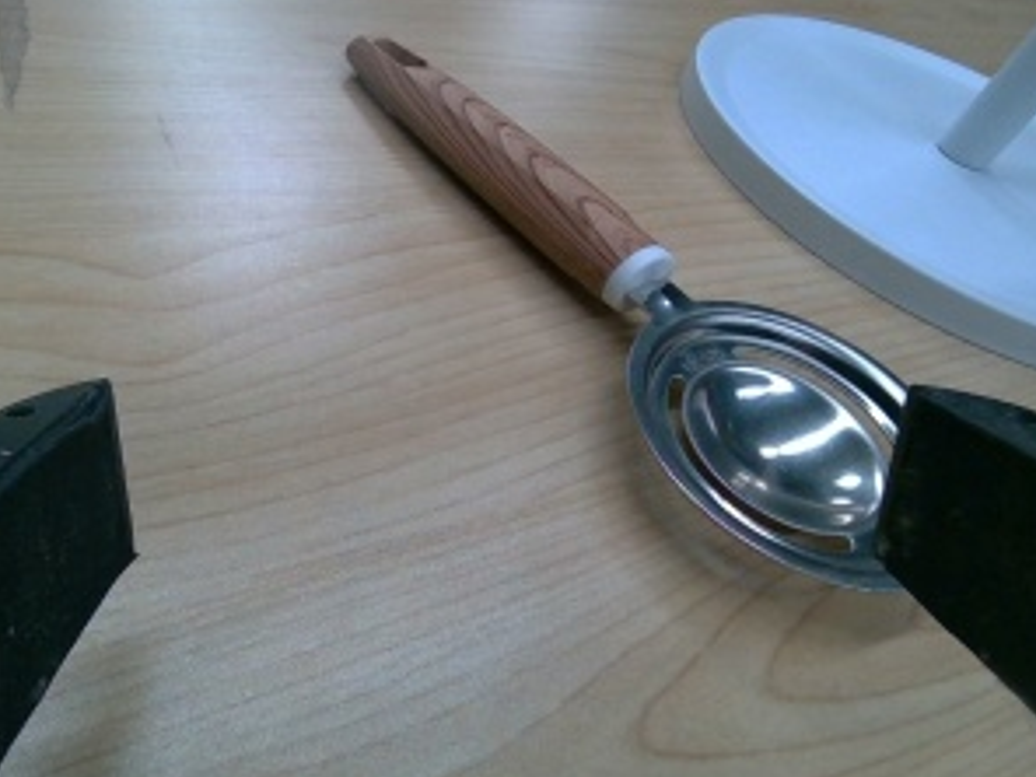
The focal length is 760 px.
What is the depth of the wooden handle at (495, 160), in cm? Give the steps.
Actual size ≈ 1.9 cm
Edge pixels: (473, 188), (520, 131)
Apparent size = √((520 − 473)² + (188 − 131)²) = 74 px
Distance from the camera = focal length × actual size ÷ apparent size = 760 × 1.9 ÷ 74 = 19.5 cm
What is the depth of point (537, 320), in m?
0.177
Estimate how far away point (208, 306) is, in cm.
15.6
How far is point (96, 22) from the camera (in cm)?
22.0
